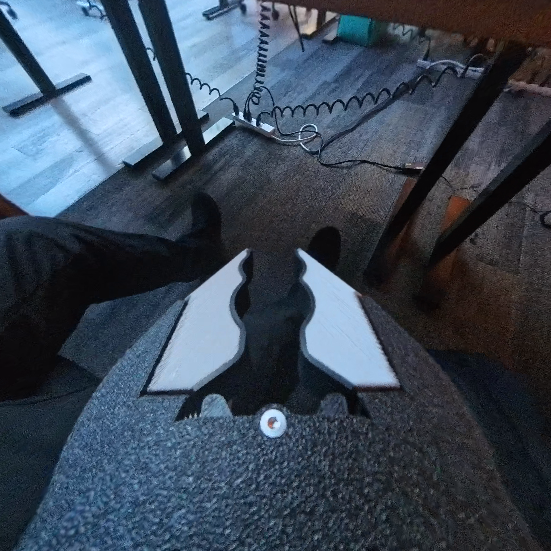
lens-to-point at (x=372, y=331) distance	8.0 cm
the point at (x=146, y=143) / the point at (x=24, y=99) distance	98.8 cm
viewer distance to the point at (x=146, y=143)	118.4 cm
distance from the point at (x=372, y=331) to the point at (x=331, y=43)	257.9 cm
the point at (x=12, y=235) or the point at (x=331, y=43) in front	The point at (x=12, y=235)
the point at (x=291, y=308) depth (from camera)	31.3 cm
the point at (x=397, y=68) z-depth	163.0 cm
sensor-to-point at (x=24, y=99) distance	141.4 cm
